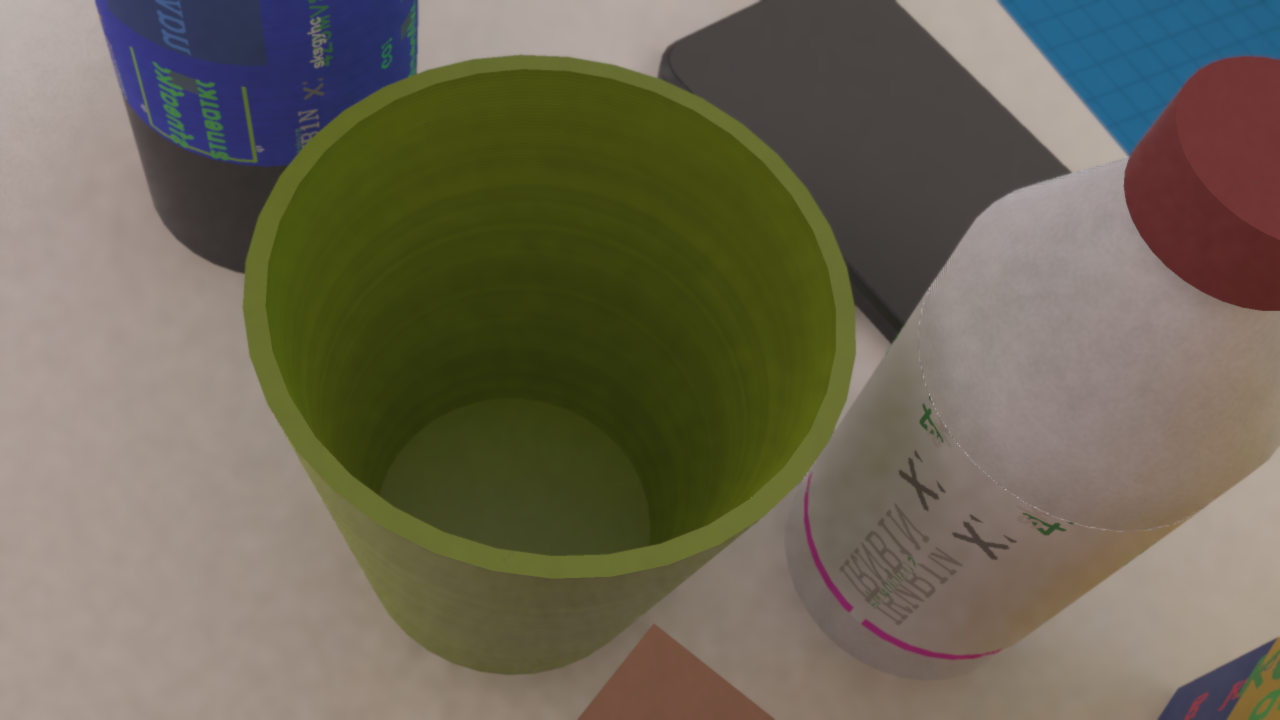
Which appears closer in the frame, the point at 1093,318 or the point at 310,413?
the point at 1093,318

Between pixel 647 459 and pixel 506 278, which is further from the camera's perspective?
pixel 647 459

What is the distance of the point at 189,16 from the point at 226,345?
0.081 meters

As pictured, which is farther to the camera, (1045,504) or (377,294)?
(377,294)

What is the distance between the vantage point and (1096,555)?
0.198 m

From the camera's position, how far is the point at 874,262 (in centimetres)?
29.9

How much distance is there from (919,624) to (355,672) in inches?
4.18

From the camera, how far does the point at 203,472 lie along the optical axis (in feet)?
0.841

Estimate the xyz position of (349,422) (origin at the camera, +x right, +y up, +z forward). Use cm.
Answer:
(-5.2, -1.1, 22.8)

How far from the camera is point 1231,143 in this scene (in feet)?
0.503

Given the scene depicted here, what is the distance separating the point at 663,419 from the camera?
25.1cm

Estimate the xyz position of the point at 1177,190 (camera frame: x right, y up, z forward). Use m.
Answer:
(0.065, 0.020, 0.153)

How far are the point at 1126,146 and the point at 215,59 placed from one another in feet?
4.142

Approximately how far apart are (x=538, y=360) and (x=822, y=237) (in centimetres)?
8.5

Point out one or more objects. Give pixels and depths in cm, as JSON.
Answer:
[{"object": "cup", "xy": [544, 345], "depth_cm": 25.7}]

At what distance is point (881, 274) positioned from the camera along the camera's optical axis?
0.976 ft

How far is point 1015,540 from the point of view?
198 mm

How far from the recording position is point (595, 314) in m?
0.247
